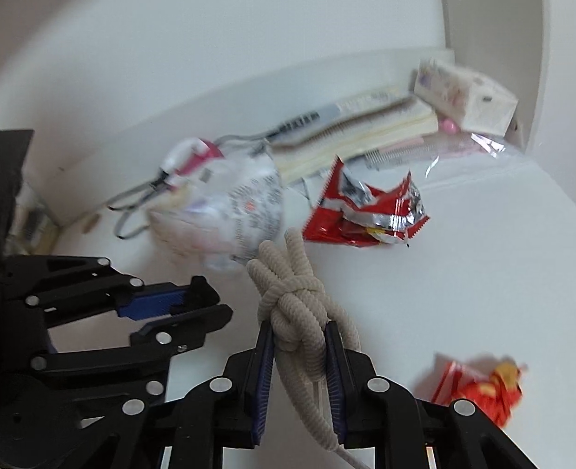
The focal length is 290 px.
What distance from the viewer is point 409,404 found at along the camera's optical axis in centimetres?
6.1

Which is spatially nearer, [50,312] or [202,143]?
[50,312]

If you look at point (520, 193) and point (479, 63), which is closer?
point (520, 193)

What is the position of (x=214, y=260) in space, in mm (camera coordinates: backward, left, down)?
(-241, 64, 22)

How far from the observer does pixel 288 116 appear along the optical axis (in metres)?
0.414

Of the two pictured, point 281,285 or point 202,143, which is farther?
point 202,143

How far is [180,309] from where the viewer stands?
0.159 m

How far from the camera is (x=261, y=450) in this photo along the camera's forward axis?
6.24 inches

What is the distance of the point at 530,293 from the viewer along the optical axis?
0.175 m

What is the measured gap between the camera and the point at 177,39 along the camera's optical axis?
1.041 ft

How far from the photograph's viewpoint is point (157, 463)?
52 millimetres

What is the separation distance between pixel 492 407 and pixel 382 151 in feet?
0.923

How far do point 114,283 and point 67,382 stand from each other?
65 mm

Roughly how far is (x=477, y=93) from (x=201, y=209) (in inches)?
12.78

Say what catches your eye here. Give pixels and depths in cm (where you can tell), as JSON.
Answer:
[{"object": "rope", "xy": [295, 310]}, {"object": "small red-orange wrapper", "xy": [486, 385], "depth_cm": 12.2}]

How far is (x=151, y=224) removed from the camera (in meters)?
0.235

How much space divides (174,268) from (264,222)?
0.125 m

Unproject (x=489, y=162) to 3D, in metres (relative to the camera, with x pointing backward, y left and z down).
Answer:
(-0.284, -0.247, -0.095)
